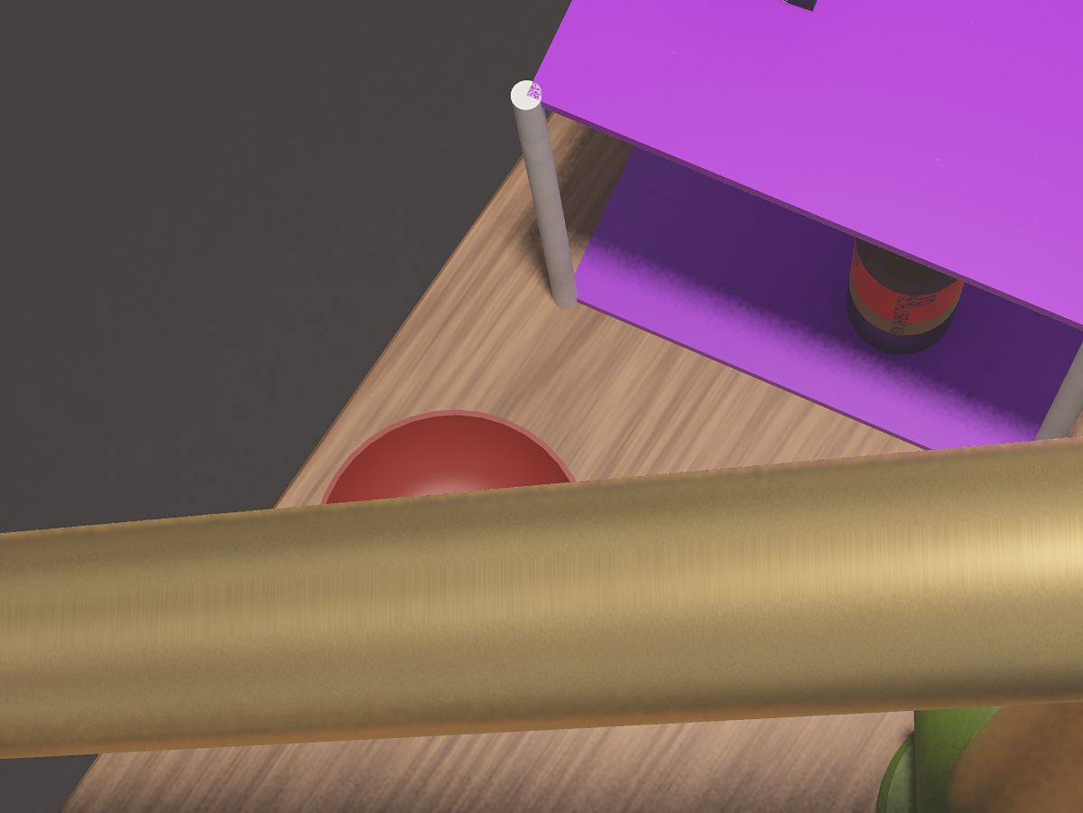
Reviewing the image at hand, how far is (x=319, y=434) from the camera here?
2.356 metres

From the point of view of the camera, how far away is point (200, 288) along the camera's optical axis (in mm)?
2395

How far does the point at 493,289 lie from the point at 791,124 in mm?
357

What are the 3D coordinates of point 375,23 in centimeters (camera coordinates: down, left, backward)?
(-34.6, 15.0, -244.5)

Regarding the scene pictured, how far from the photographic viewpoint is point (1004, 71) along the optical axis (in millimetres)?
1185

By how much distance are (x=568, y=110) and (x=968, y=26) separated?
18.1 centimetres

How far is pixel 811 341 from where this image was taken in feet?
4.864

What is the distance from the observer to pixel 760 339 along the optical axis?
1485 mm

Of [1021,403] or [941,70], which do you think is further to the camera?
[1021,403]

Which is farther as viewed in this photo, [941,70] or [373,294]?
[373,294]

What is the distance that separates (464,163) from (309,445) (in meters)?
0.290

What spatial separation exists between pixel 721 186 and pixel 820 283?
7.9 centimetres

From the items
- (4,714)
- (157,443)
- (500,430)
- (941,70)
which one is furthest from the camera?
(157,443)

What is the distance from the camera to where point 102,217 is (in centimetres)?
241.7

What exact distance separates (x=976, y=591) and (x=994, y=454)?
41 mm

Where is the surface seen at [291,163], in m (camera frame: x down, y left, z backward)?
(-0.217, 0.224, -2.418)

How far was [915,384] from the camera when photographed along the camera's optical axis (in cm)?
147.3

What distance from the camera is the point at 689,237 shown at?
150.2 centimetres

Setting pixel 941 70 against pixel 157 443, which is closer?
pixel 941 70

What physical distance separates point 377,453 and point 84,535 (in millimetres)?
649

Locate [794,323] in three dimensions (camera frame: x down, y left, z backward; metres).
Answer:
(-0.045, -0.139, -1.486)

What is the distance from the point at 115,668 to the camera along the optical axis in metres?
0.790

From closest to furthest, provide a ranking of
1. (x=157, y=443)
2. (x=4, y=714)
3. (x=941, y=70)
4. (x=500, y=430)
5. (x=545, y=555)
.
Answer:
1. (x=545, y=555)
2. (x=4, y=714)
3. (x=941, y=70)
4. (x=500, y=430)
5. (x=157, y=443)
